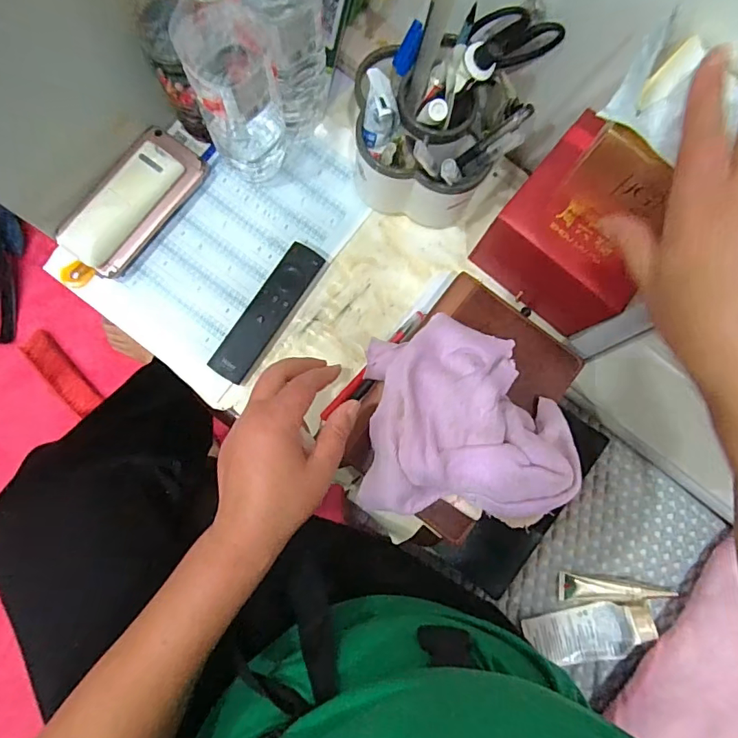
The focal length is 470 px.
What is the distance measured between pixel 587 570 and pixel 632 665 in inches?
4.37

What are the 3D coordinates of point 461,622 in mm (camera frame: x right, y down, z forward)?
(72, 196, 367)

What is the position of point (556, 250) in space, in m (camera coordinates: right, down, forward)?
(0.159, -0.101, 0.402)

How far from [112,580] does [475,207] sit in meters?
0.514

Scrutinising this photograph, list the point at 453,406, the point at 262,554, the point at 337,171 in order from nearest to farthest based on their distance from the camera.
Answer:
the point at 262,554, the point at 453,406, the point at 337,171

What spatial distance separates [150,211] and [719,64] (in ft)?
1.478

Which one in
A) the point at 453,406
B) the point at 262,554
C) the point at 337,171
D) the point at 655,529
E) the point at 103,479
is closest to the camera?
the point at 262,554

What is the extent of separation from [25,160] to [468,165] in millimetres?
391

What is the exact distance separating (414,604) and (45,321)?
109.0 cm

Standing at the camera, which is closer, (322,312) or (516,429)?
(516,429)

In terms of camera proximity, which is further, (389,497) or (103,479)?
(103,479)

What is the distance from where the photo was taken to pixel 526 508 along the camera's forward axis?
39.2 cm

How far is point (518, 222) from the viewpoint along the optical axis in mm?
407

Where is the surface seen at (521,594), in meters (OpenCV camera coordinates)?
(0.179, 0.265, 0.558)

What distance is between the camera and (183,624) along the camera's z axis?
0.287 metres

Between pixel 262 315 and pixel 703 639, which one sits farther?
pixel 703 639

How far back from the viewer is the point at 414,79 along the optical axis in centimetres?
40.0

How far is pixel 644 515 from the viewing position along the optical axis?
0.566 metres

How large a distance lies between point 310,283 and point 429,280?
4.86 inches

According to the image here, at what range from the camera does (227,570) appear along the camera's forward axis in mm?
299

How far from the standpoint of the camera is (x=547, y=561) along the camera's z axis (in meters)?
0.558

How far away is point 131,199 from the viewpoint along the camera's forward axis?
0.454 meters

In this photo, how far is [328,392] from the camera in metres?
0.475
